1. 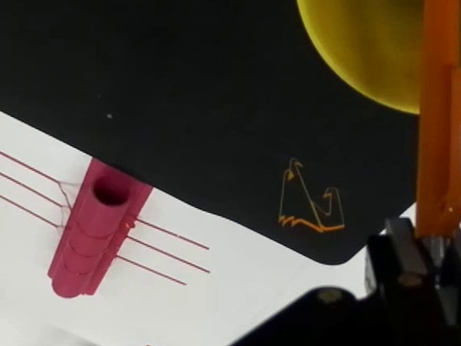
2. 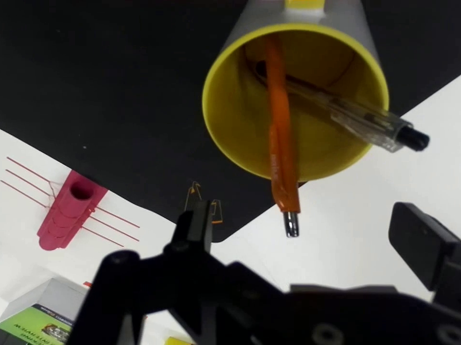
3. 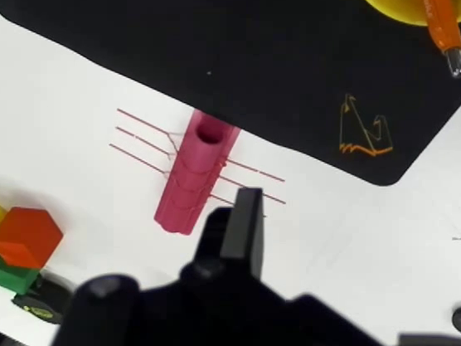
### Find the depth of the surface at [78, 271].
793 mm

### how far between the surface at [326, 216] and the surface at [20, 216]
371 mm

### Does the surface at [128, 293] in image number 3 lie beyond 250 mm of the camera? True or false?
false

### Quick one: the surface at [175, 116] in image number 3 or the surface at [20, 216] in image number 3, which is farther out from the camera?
the surface at [20, 216] in image number 3

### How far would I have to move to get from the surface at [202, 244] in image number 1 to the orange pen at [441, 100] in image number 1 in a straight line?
300 mm

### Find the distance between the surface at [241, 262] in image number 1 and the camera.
429 mm

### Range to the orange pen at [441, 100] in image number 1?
149 mm

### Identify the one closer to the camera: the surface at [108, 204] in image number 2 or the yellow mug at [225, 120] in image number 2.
the yellow mug at [225, 120] in image number 2

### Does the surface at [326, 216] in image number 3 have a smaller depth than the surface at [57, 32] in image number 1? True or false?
false

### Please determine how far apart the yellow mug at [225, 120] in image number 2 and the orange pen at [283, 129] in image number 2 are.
30 mm

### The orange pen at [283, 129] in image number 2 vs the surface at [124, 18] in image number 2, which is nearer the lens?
the orange pen at [283, 129] in image number 2

